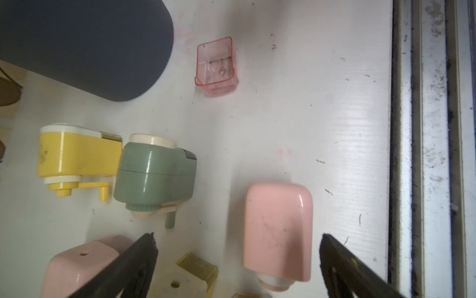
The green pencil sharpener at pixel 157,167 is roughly 3 in across.
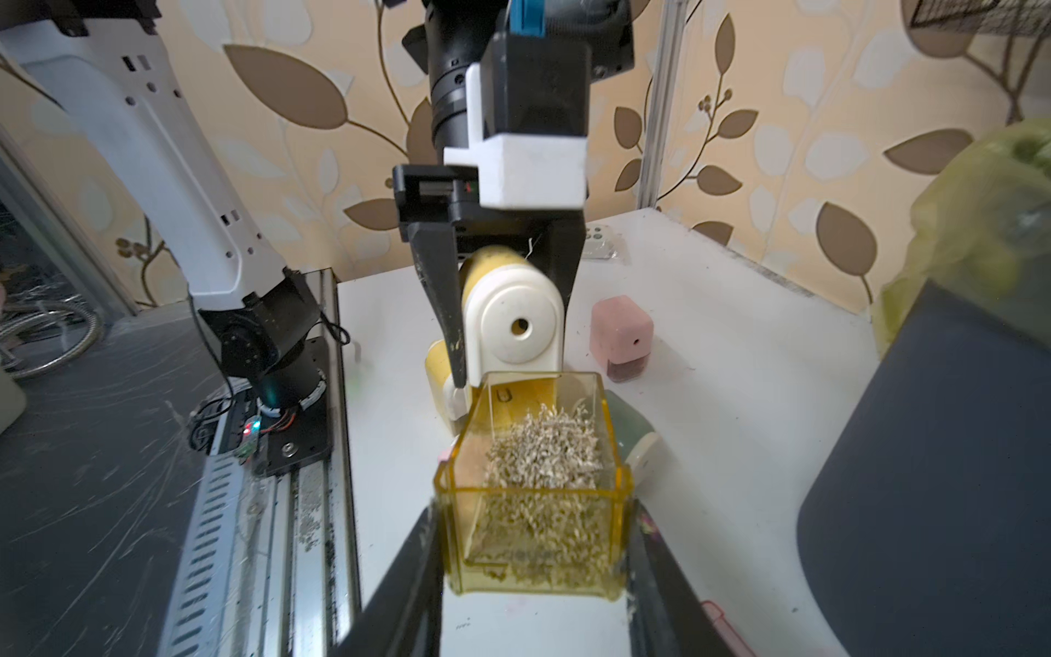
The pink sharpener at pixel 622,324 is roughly 3 in across.
